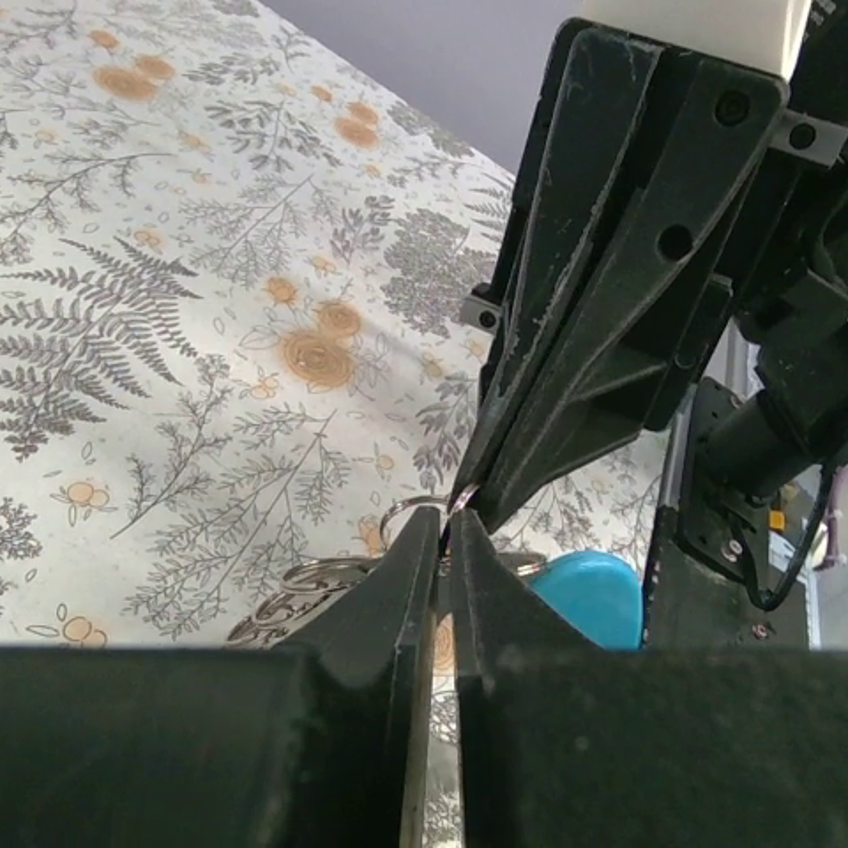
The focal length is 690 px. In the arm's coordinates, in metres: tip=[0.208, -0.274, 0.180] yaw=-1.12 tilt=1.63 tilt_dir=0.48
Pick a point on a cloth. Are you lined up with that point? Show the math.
Cloth: pixel (189, 255)
Where the gripper would land, going straight down: (253, 755)
Error right in the picture ≈ -0.093 m
Error up in the picture ≈ 0.267 m
Picture right, in the arm's axes = (cos(yaw), sin(yaw)) = (cos(-1.12), sin(-1.12)) = (0.436, -0.900)
Picture up, in the arm's axes = (-sin(yaw), cos(yaw)) = (0.900, 0.436)
Move = error right · picture right + error up · picture up = -0.093 · (0.436, -0.900) + 0.267 · (0.900, 0.436) = (0.200, 0.200) m
Target = tip + move = (0.208, -0.274) + (0.200, 0.200) = (0.408, -0.074) m
Distance to move = √(0.200² + 0.200²) = 0.283 m
Lined up (within 0.02 m)? 0.283 ≥ 0.02, so no
